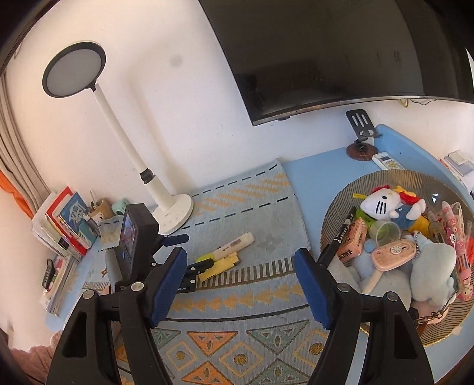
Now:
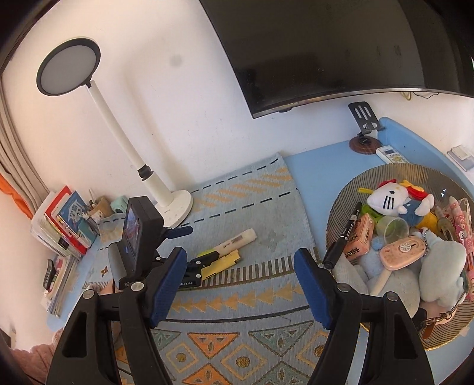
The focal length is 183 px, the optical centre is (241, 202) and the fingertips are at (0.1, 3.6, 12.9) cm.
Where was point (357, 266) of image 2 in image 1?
[350, 267]
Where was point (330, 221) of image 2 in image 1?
[325, 225]
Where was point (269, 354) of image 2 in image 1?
[266, 352]
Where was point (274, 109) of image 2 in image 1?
[273, 117]
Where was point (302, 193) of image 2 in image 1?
[299, 198]
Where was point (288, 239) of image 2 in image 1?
[285, 242]
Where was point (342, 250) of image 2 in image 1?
[336, 252]
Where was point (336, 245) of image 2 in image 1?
[330, 248]
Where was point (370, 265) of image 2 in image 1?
[362, 266]
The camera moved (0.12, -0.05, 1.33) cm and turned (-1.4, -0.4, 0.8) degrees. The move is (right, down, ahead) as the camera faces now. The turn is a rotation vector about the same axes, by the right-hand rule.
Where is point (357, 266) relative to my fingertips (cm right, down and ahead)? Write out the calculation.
Same point in image 1: (350, 267)
Lens distortion: too large to triangulate
Depth: about 16.0 cm
Right of the camera: about 12.5 cm
Down from the camera: about 6.9 cm
Offset = (right, down, depth) - fingertips = (12.5, 6.9, 16.0) - (0.1, 3.6, 12.9) = (12.4, 3.3, 3.1) cm
Would closing now pinch that exact spot? no
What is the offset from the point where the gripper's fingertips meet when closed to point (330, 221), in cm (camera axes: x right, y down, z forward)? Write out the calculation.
Same point in image 1: (325, 225)
Lens distortion: small
Corrected for the turn = (325, 225) rotated by (1.4, 0.4, -0.8) degrees = (327, 219)
Disparity in x = 327 - 330 = -3 px, too small to triangulate
Depth: about 20.2 cm
Right of the camera: about 10.8 cm
Down from the camera: about 2.2 cm
Offset = (right, down, depth) - fingertips = (10.8, 2.2, 20.2) - (0.1, 3.6, 12.9) = (10.7, -1.4, 7.3) cm
Would closing now pinch that exact spot? no
